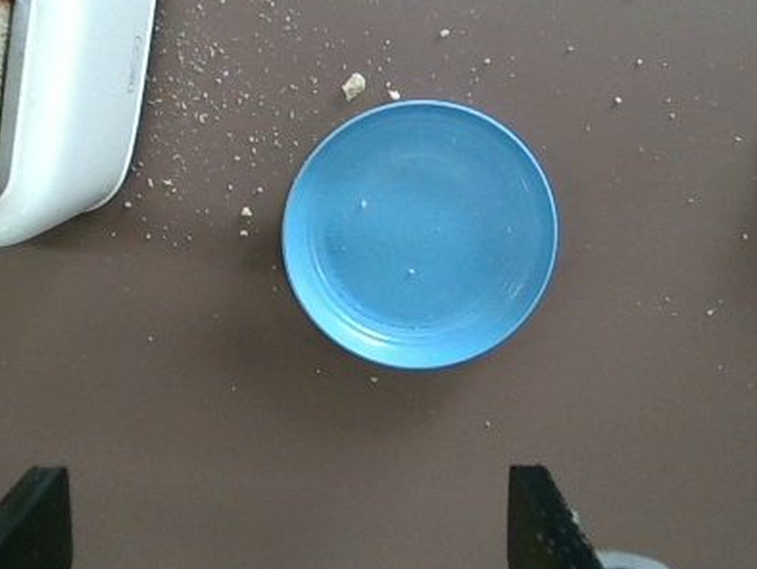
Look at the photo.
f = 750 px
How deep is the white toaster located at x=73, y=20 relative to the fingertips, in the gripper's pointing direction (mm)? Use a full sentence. Depth-wise, along the approach, the white toaster located at x=73, y=20 lies in front of the fingers by 232 mm.
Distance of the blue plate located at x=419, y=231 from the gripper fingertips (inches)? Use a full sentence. The separation between the fingertips and the blue plate located at x=419, y=231 measures 15.6 in.
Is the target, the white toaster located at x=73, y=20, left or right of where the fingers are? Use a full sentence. Relative to the end effector, the white toaster located at x=73, y=20 falls on the left.
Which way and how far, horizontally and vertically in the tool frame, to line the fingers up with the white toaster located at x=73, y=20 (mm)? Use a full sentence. To line the gripper up with the white toaster located at x=73, y=20 in its own frame, it should move 127 mm left and 136 mm up.
